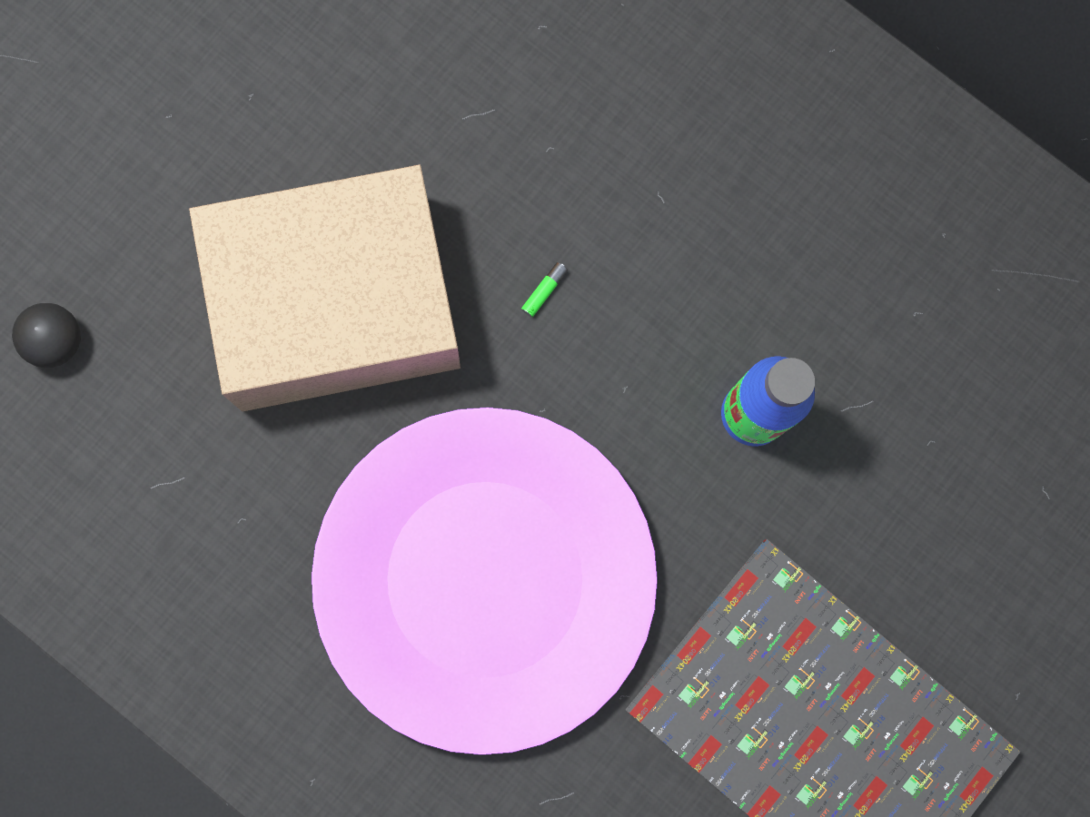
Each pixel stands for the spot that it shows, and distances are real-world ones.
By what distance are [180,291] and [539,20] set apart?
340mm

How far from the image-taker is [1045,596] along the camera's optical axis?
105.3 centimetres

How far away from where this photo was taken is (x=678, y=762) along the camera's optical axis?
40.43 inches

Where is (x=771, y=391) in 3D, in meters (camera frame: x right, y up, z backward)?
(0.145, 0.011, -0.928)

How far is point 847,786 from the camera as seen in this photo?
39.99 inches

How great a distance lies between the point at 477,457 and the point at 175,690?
0.879 feet

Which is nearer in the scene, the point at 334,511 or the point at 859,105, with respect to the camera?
the point at 334,511

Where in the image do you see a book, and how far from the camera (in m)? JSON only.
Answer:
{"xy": [815, 708], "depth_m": 1.023}

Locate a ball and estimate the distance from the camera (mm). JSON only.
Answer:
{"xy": [46, 335], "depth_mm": 1014}

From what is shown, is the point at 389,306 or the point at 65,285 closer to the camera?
the point at 389,306

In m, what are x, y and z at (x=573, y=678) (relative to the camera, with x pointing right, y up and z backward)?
(0.020, -0.190, -1.021)

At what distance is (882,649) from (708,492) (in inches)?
6.52

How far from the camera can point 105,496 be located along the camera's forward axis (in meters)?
1.043

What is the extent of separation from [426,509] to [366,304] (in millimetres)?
158

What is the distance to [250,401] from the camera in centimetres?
102.4

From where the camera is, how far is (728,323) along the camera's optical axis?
3.533 ft

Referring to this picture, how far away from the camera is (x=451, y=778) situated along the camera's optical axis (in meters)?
1.020

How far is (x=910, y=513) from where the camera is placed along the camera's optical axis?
41.70 inches

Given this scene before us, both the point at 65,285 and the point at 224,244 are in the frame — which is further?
the point at 65,285
